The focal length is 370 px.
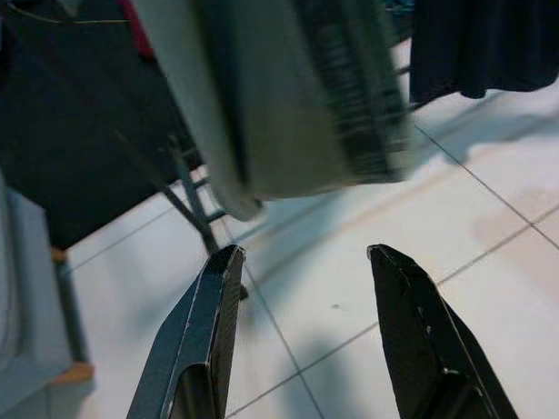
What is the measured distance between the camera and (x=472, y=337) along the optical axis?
0.075 meters

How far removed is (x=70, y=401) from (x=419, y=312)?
92.2 cm

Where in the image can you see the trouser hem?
[302, 164]

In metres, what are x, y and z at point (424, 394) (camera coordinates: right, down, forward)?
(0.029, 0.037, 0.072)

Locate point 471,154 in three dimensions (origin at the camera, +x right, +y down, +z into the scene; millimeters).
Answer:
(433, -124, 815)

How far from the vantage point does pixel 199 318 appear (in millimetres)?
75

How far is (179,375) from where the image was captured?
2.54 inches

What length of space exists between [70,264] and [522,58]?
1.071 metres

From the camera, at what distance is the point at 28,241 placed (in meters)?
0.802

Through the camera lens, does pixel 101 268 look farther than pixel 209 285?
Yes

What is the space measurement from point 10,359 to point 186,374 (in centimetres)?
70.9

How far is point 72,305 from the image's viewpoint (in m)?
0.870

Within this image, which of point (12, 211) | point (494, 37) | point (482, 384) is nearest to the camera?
point (482, 384)

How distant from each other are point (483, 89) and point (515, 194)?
24.3cm

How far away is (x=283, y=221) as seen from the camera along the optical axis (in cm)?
84.4

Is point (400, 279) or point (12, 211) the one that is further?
point (12, 211)

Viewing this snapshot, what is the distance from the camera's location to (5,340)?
23.65 inches

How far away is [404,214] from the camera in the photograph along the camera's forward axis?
779mm
